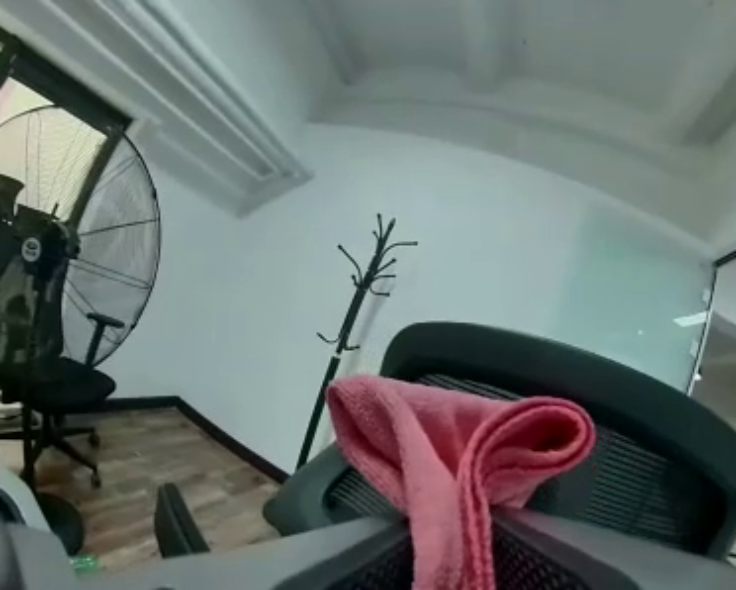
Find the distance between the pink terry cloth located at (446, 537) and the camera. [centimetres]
about 6.4 cm

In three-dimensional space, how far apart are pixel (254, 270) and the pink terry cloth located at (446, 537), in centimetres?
about 240.1 cm

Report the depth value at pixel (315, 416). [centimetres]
about 159.0 cm

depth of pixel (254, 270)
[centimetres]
about 229.3 cm

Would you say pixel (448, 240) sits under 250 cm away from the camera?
yes

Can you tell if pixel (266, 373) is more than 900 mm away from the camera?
yes

